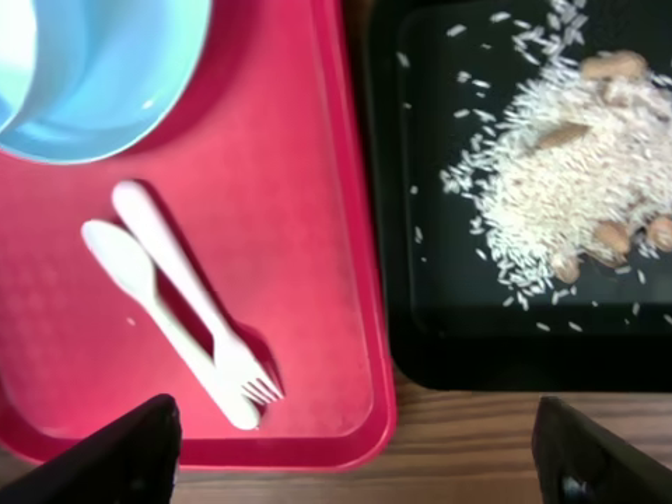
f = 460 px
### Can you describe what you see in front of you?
Two trays sit side by side on a wooden surface. The red one on the left holds a white plastic fork, a white spoon and light blue dishware, while the black one on the right holds a pile of white, rice-like grains with several brown, nut-like pieces. Two dark gripper fingers show at the bottom of the view.

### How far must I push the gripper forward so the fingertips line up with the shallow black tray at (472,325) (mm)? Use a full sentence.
The forward offset of the shallow black tray at (472,325) from the gripper's fingertips along the approach axis is 138 millimetres.

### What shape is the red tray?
It looks rectangular with rounded corners and a raised rim.

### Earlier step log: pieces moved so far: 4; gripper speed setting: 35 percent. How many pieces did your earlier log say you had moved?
4 pieces

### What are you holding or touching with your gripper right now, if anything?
Nothing, as far as I can see

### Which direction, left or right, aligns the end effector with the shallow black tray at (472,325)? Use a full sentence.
Relative to my fingers, the shallow black tray at (472,325) is on my right.

